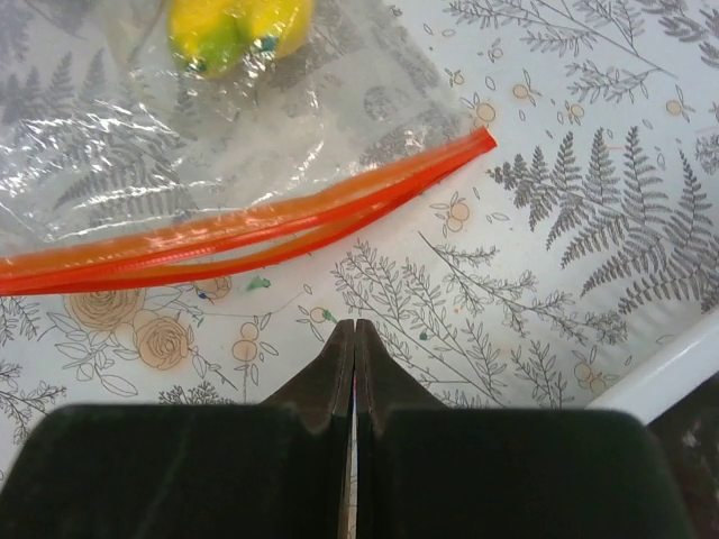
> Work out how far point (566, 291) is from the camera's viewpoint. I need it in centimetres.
23.4 centimetres
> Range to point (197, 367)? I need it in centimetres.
22.6 centimetres
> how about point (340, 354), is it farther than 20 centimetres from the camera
no
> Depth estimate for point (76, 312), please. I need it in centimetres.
22.9 centimetres
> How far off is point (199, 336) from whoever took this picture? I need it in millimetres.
228 millimetres
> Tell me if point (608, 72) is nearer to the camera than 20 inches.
yes
